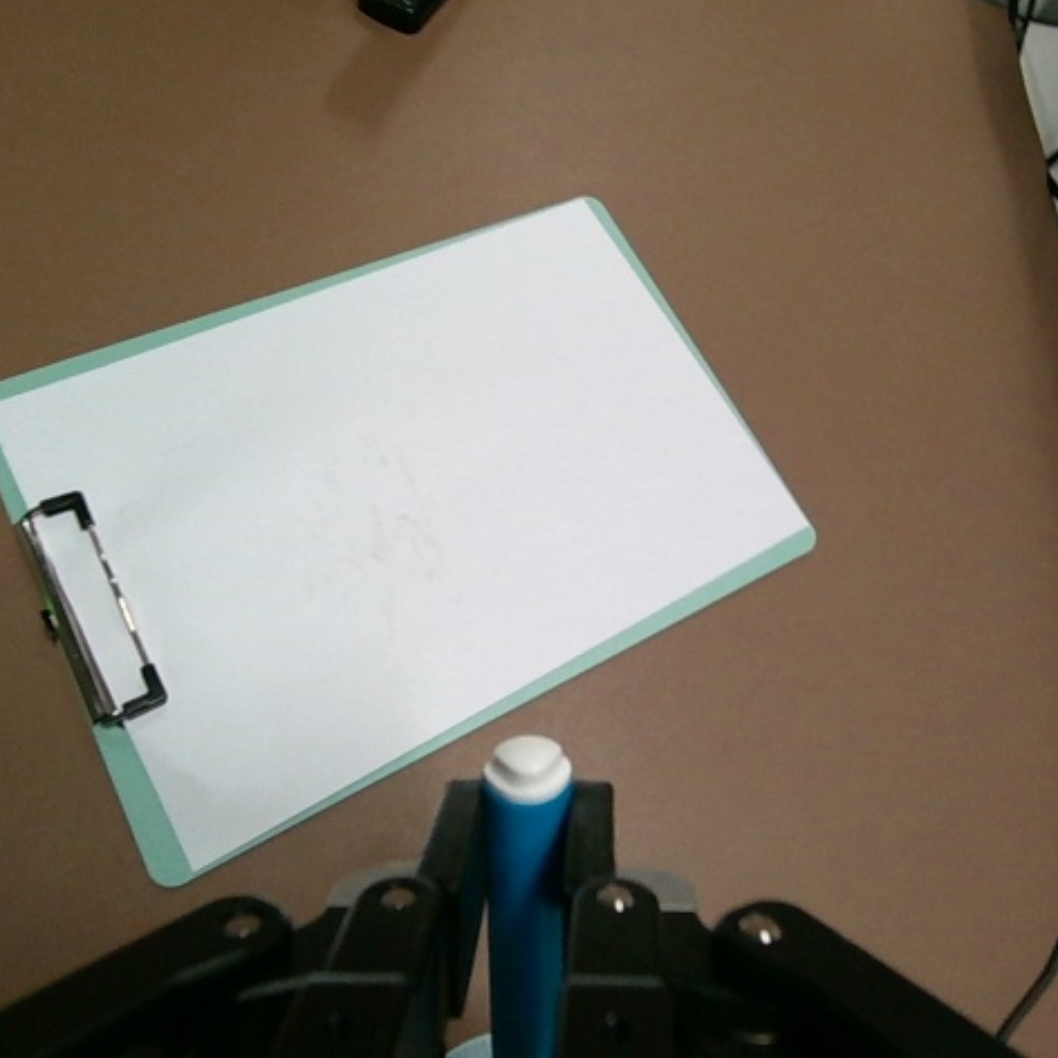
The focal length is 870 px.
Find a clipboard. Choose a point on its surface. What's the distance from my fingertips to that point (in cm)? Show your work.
Where the fingertips would meet: pixel (533, 839), depth: about 16.4 cm
Clipboard: pixel (332, 518), depth: about 36.7 cm
Ahead = object depth - fingertip depth = 36.7 - 16.4 = 20.3 cm
Right of the fingertips: about -9.8 cm
Down from the fingertips: about -6.2 cm
Total distance = sqrt(ahead^2 + right^2 + down^2) = sqrt(20.3^2 + (-9.8)^2 + (-6.2)^2) = 23.4 cm
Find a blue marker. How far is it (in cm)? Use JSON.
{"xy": [527, 794], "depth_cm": 14.0}
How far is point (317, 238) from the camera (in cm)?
42.0
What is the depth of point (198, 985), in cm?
10.0
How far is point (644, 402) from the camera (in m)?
0.419
